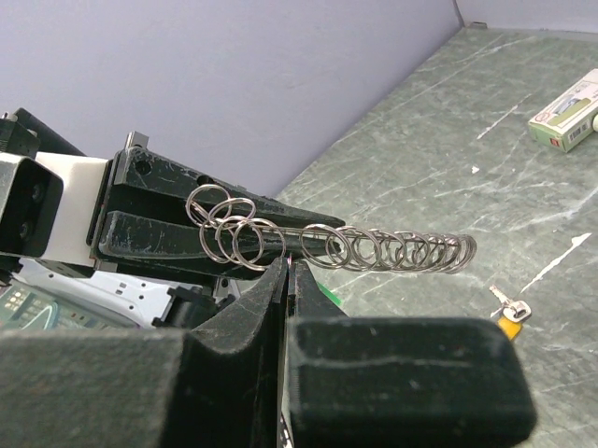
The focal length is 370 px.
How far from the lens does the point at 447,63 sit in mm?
742

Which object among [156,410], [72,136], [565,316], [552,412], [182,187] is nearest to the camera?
[156,410]

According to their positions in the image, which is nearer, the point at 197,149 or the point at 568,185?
the point at 568,185

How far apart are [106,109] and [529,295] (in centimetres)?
69.8

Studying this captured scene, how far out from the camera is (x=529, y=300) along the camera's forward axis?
40.2 cm

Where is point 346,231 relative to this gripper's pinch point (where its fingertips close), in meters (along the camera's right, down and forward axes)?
(0.020, -0.012, 0.007)

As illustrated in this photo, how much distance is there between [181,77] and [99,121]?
0.164 meters

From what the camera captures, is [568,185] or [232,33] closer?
[568,185]

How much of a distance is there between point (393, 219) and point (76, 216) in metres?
0.469

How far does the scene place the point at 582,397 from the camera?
1.083 feet

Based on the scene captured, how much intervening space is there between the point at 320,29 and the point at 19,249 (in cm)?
68.2

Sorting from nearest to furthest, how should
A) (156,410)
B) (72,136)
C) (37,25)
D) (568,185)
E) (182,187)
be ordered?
(156,410) → (182,187) → (568,185) → (37,25) → (72,136)

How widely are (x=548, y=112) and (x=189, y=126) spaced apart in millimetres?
589

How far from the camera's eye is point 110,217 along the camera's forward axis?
0.184 metres

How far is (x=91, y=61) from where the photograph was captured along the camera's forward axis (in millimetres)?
595

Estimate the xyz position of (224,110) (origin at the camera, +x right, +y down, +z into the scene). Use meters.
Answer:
(-0.158, -0.216, 0.713)

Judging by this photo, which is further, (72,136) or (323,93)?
(323,93)

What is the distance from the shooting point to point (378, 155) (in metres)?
0.698

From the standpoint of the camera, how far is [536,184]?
0.476 metres

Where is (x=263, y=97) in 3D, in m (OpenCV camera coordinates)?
(-0.083, -0.246, 0.729)

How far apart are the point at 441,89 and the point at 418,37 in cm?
16.9

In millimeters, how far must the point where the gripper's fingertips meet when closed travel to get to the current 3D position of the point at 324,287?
441

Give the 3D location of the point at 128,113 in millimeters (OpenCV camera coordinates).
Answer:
(-317, -193, 652)

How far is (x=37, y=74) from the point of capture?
57.8 centimetres

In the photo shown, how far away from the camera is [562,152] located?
1.575 ft

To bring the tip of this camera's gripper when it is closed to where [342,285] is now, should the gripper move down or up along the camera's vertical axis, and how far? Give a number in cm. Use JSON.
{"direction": "down", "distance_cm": 8.1}

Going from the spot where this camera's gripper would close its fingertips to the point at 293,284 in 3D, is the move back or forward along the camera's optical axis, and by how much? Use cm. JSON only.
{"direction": "back", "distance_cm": 3.7}
